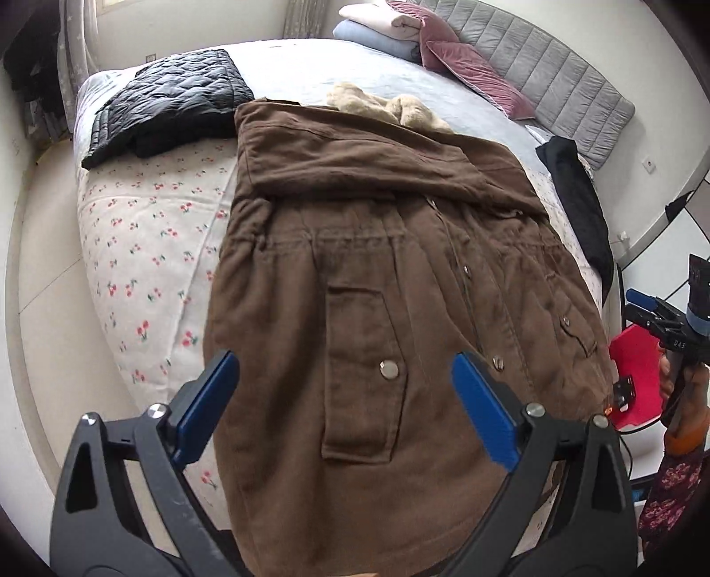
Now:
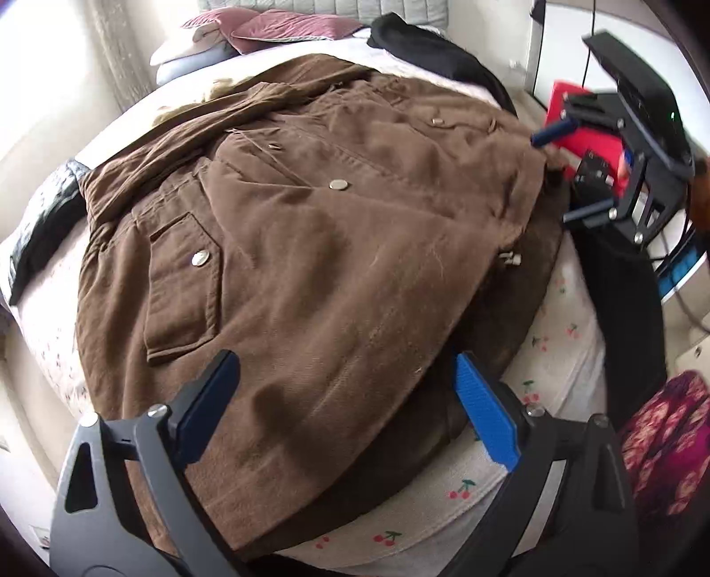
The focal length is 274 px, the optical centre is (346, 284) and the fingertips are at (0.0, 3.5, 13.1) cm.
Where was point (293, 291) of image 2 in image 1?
[456, 458]
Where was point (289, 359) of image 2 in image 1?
[443, 505]
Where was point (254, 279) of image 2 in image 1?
[431, 426]
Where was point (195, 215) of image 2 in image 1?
[387, 303]
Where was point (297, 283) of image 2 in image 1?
[460, 454]
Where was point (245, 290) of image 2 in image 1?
[421, 430]
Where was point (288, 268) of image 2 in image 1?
[459, 439]
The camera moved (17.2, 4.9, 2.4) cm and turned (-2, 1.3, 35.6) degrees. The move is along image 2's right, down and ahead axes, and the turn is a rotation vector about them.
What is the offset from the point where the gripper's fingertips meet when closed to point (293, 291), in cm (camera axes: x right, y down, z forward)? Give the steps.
Match in image 1: (456, 458)
Lens distortion: too large to triangulate
Depth by eye ≈ 14.5 cm
Right of the camera = (x - centre x) × depth / focal length = (293 - 346) × 14.5 / 274 = -2.8 cm
Down from the camera = (y - centre y) × depth / focal length = (291 - 284) × 14.5 / 274 = 0.4 cm
From the fingertips = (right, down, depth) - fingertips = (-2.8, 0.4, 14.5) - (0.0, 3.5, 13.1) = (-2.8, -3.1, 1.4) cm
If I closed now, would that point be between the fingertips? no
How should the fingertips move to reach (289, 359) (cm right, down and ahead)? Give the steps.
Match in image 1: (443, 505)
Lens distortion: too large to triangulate
Depth by eye ≈ 12.6 cm
Right of the camera ≈ -2.7 cm
Down from the camera ≈ 3.6 cm
From the fingertips = (right, down, depth) - fingertips = (-2.7, 3.6, 12.6) - (0.0, 3.5, 13.1) = (-2.7, 0.1, -0.5) cm
If I closed now, would that point be between the fingertips? maybe
